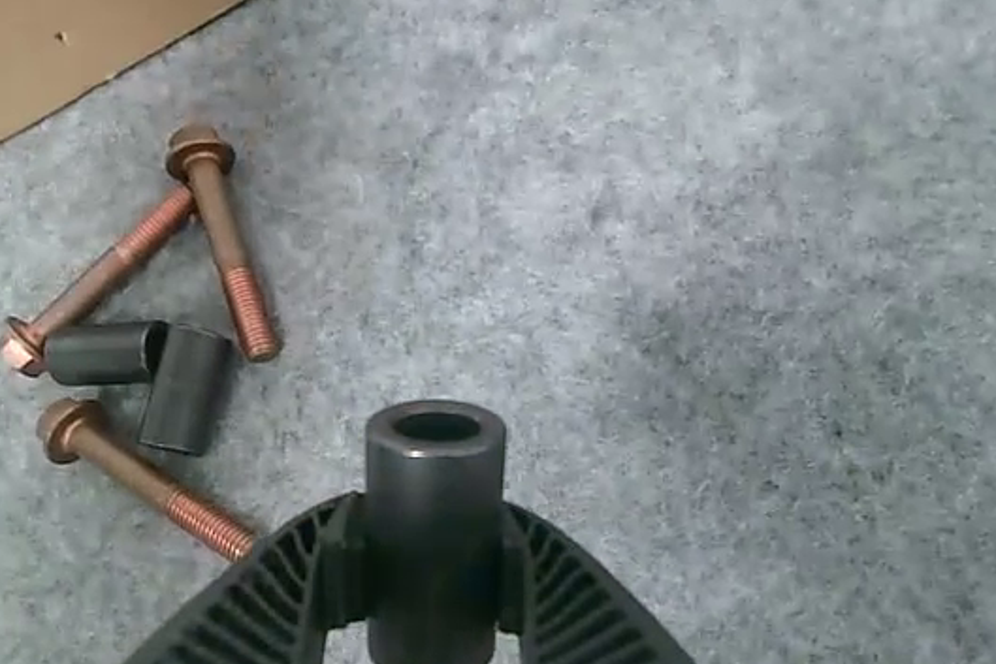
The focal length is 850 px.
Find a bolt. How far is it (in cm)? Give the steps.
Position in the image: (72, 429)
Opposite edges: (42, 414), (243, 524)
Size in pixels = sqrt((243 - 42)^2 + (524 - 414)^2) = 229 px
Physical size: about 6.6 cm
Depth = focal length * physical size / size in pixels = 850 * 6.6 / 229 = 24.5 cm
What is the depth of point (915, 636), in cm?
18.7
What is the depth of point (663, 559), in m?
0.205
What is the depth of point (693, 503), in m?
0.206
